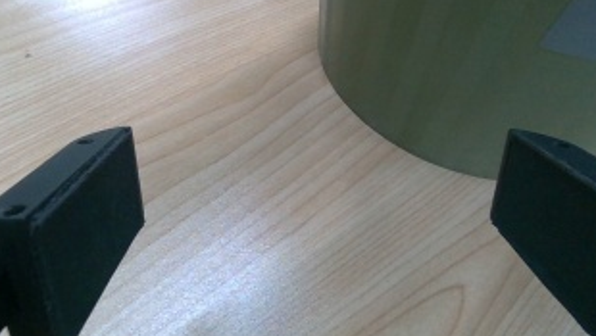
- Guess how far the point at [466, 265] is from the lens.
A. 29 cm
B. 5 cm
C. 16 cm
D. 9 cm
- C. 16 cm
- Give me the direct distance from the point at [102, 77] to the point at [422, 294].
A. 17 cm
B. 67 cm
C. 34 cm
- A. 17 cm
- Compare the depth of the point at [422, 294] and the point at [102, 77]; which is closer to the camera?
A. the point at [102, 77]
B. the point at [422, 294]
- B. the point at [422, 294]
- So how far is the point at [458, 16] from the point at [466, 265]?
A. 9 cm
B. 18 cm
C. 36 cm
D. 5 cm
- A. 9 cm
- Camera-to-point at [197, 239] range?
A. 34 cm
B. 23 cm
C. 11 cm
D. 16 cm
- D. 16 cm
